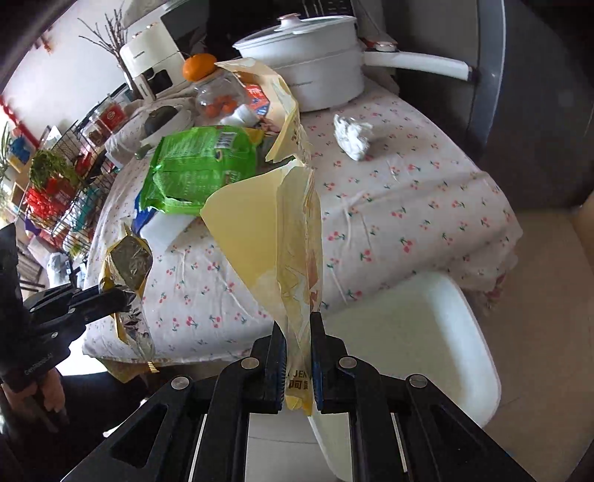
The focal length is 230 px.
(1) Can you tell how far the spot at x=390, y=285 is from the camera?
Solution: 8.3 in.
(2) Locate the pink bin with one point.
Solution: Pink bin not visible.
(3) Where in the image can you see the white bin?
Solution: x=401, y=333
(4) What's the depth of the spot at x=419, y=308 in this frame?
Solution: 12.4 in.
